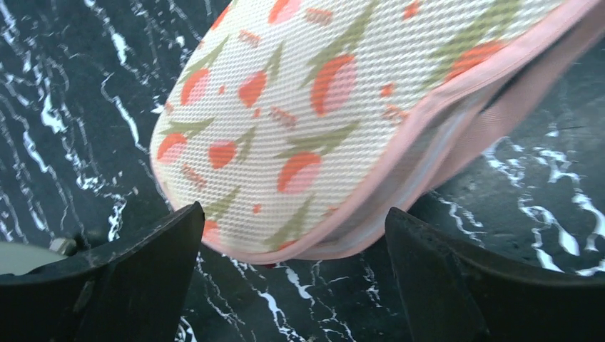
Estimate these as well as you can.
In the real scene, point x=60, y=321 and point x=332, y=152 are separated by 117 mm, point to point.
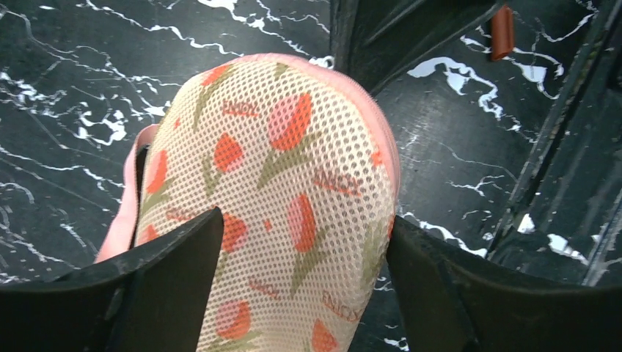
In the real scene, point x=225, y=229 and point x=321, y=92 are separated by 84 mm, point to point.
